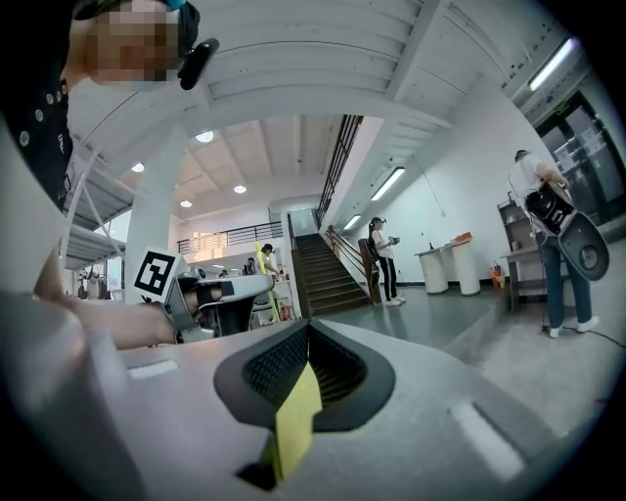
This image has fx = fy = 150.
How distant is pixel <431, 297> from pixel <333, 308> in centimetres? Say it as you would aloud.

one hundred seventy centimetres

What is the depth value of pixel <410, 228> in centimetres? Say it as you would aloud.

two hundred ninety-one centimetres

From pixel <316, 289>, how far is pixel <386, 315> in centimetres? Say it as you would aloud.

one hundred sixty-one centimetres

